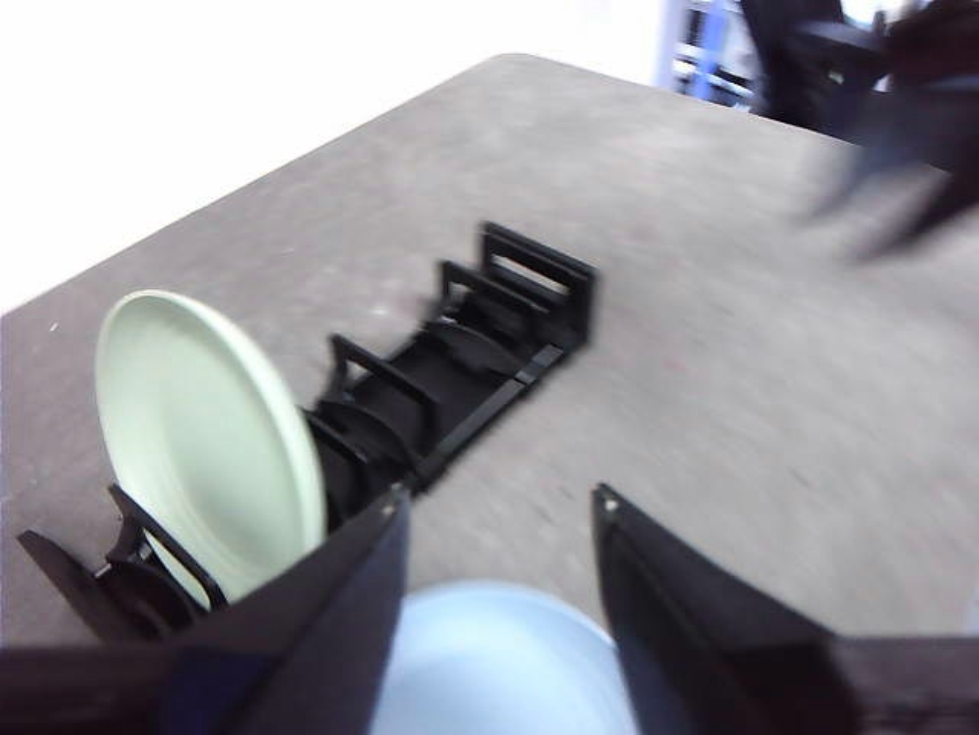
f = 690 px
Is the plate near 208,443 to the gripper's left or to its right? Left
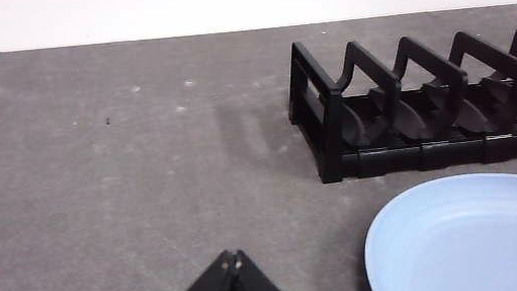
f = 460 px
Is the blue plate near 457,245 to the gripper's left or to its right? Right
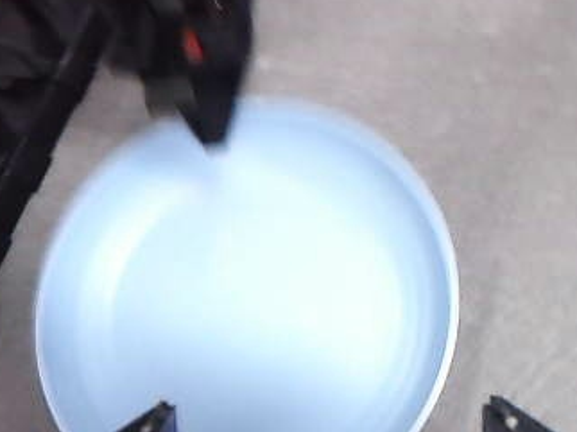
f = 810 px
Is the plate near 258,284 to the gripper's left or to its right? Left
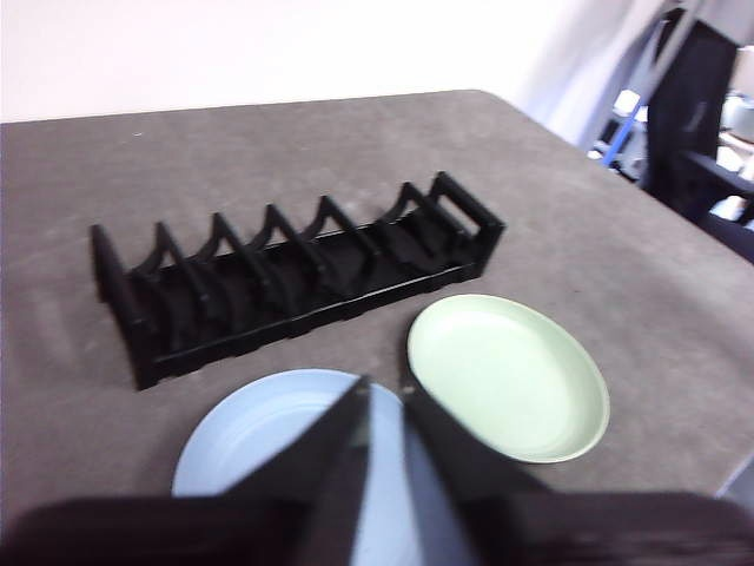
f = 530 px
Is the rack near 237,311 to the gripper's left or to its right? Left
